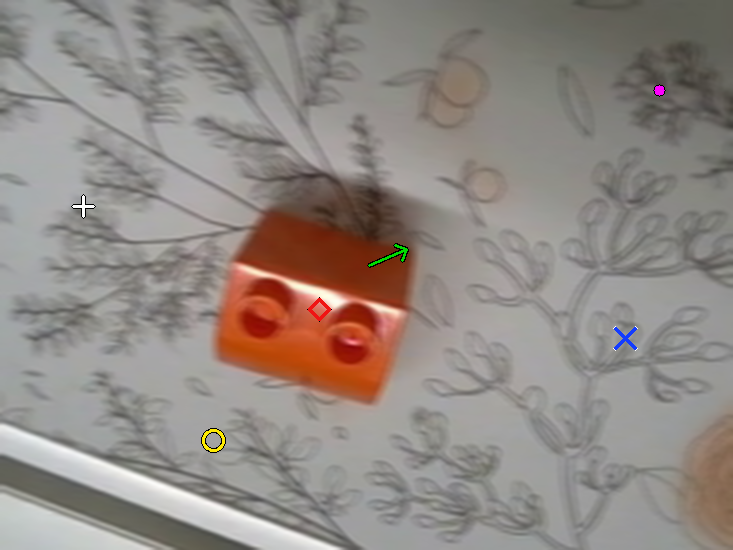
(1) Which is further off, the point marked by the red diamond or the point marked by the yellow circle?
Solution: point marked by the yellow circle
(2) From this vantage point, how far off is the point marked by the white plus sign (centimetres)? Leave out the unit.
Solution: 19.1
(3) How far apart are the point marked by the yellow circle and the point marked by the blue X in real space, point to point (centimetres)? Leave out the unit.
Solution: 9.1
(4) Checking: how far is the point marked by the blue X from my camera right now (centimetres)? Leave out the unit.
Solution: 19.1
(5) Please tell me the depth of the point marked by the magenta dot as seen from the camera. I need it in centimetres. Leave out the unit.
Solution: 17.3
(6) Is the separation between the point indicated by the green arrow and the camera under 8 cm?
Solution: no
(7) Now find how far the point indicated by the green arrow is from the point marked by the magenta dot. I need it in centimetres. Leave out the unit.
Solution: 5.6
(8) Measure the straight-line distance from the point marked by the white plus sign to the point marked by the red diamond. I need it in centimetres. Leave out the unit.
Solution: 6.1
